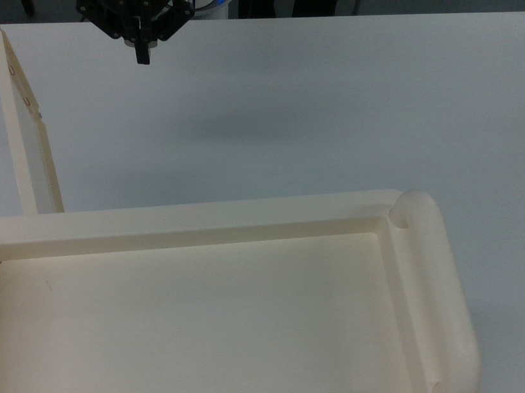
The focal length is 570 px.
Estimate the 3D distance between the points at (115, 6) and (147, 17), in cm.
3.5
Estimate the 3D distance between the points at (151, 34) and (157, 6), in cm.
4.0
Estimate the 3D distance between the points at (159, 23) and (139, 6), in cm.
4.4
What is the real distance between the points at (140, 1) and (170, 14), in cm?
4.3
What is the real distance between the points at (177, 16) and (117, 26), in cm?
7.3
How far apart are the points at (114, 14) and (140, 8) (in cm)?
5.8
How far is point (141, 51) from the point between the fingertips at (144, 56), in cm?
1.5
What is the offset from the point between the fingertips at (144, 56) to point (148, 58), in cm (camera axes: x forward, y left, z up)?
-1.3, -0.7, -0.6
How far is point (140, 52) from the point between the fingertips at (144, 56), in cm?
1.7
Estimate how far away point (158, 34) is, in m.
0.642
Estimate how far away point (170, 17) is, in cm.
62.7
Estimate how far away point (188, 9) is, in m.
0.608
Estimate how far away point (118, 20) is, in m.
0.644
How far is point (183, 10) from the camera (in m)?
0.610
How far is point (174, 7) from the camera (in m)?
0.614
